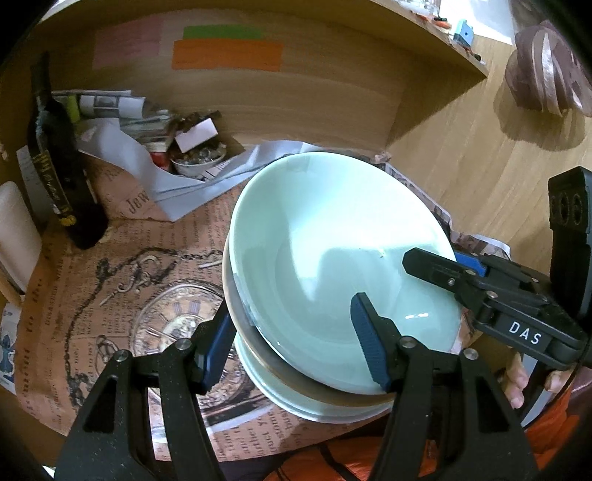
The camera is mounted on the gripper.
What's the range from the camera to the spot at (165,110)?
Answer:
I'd estimate 29.7 cm.
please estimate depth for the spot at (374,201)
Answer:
Roughly 16.2 cm from the viewpoint.
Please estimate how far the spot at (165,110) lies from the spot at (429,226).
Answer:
Best guess: 41.3 cm.
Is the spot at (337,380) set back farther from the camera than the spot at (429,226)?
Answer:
no
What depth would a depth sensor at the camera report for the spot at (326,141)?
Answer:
49.5 cm or so.
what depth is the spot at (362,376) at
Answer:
It's about 8.4 cm away.
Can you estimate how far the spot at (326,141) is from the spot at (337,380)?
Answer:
51.3 cm or so.
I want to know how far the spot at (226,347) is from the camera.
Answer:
Roughly 8.4 cm from the viewpoint.
